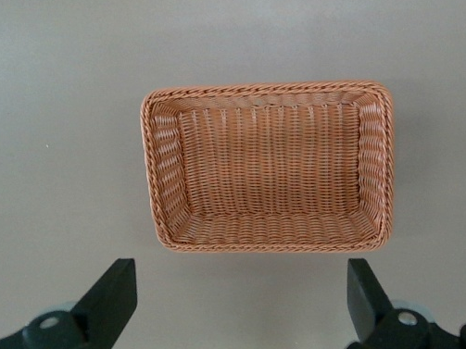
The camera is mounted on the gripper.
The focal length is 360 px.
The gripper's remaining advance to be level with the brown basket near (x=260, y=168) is 390 millimeters.
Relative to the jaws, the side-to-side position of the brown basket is 3 millimeters to the right.
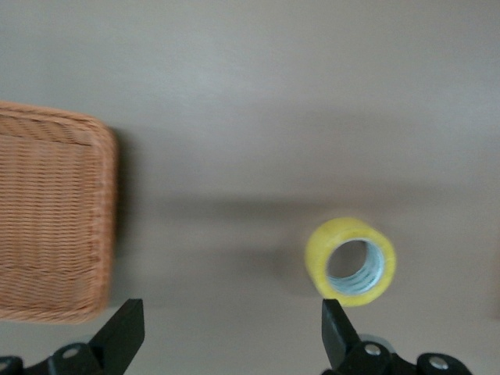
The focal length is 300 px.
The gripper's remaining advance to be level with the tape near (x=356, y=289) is 233 millimeters.
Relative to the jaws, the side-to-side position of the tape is 150 millimeters to the right.
